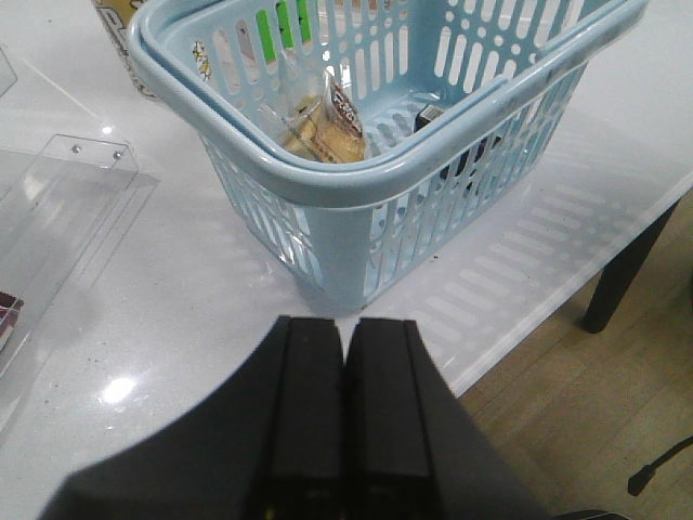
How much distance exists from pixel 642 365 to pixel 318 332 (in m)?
1.319

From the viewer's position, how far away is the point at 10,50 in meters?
0.660

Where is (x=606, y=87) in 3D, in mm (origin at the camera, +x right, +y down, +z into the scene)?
(277, -159, 572)

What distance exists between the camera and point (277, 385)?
0.289 feet

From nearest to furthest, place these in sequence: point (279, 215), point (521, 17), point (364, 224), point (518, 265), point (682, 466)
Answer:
point (364, 224), point (279, 215), point (518, 265), point (521, 17), point (682, 466)

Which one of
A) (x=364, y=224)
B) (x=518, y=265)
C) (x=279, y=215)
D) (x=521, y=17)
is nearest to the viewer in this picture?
(x=364, y=224)

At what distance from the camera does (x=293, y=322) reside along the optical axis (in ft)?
0.367

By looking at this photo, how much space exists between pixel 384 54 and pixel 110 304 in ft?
1.109

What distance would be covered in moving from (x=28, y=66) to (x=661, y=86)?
2.354ft

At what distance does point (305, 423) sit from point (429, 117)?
409 millimetres

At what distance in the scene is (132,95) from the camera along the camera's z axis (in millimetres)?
597

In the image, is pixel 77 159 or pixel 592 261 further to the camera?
pixel 77 159

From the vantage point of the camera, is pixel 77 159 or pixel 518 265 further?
pixel 77 159

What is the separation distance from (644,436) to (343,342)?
99.8 centimetres

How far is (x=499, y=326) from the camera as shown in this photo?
0.407 metres

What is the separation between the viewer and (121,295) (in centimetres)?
43.7

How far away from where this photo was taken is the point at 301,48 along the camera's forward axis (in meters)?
0.454

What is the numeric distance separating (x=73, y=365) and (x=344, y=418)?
0.384 m

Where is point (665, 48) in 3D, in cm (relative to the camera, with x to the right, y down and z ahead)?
(36.2, -21.3, 60.9)

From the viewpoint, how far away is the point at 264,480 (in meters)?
0.070

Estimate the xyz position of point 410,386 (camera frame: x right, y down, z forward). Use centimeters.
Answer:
(1.1, 2.5, 8.9)

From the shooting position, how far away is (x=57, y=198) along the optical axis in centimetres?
50.4

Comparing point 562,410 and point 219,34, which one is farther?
point 562,410
